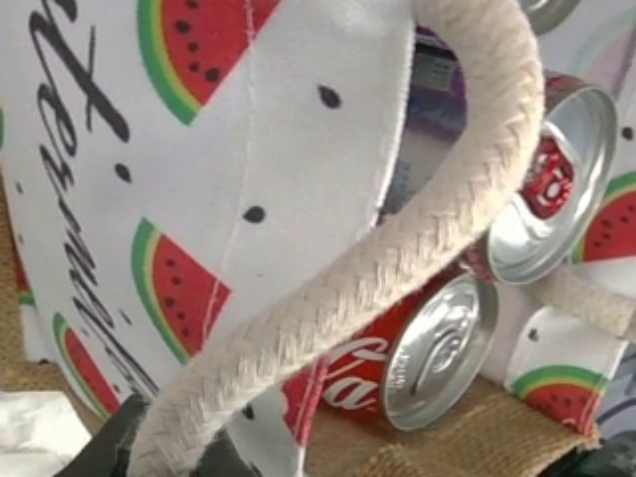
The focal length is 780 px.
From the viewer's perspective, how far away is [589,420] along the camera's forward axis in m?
0.248

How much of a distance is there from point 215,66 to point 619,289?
0.165 metres

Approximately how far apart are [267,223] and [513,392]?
0.520 feet

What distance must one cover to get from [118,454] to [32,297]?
6.60 inches

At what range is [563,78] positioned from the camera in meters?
0.194

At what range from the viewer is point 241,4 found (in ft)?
0.390

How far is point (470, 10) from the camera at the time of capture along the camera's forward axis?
0.096 meters

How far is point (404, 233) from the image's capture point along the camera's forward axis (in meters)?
0.092

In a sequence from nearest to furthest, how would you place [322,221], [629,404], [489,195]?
[489,195], [322,221], [629,404]

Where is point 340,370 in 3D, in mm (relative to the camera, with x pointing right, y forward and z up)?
(6, 227, -38)

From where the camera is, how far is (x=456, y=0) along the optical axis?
0.096 meters

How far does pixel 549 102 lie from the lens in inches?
7.38

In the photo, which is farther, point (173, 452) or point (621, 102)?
point (621, 102)

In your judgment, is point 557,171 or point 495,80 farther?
point 557,171

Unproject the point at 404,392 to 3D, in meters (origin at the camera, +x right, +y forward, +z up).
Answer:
(0.025, 0.235, -0.046)

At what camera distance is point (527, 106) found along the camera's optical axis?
0.308ft

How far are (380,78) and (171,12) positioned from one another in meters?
0.043
